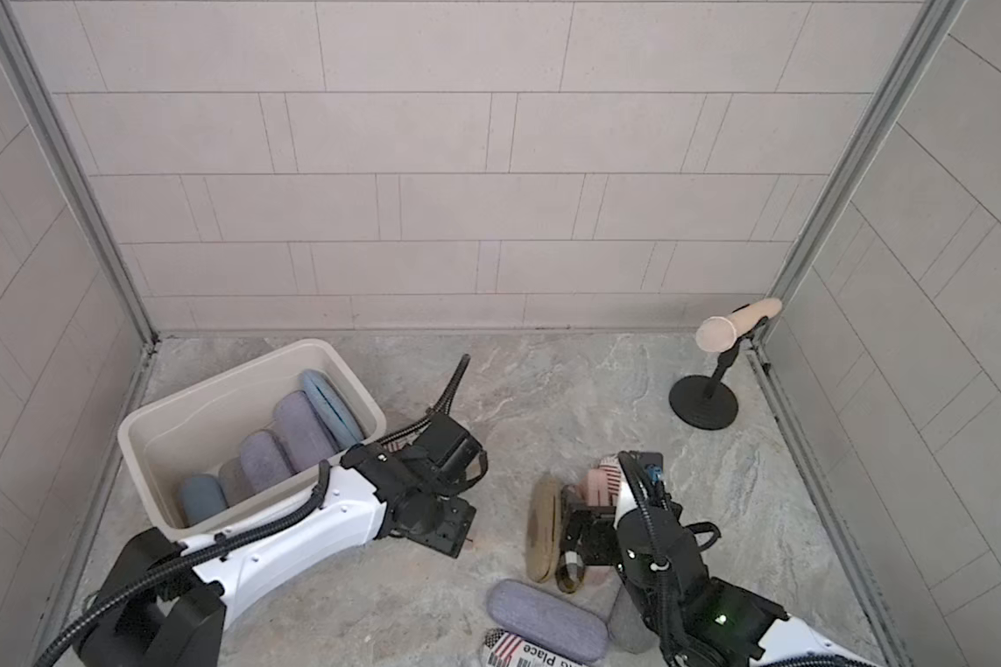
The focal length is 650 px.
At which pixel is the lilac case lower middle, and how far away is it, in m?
(263, 460), 0.952 m
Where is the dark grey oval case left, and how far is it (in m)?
(235, 480), 0.973 m
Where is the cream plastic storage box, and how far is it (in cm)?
(190, 432), 91.5 cm
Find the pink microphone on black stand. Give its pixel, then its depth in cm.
(700, 401), 110.4 cm
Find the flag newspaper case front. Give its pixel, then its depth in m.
(520, 664), 0.809 m
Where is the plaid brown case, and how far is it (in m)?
(570, 569), 0.864 m
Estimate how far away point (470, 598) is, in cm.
89.4
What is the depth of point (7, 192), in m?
0.862
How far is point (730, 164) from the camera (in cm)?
100.1
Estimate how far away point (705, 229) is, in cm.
109.7
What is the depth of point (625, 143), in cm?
97.3
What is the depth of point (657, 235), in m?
1.112
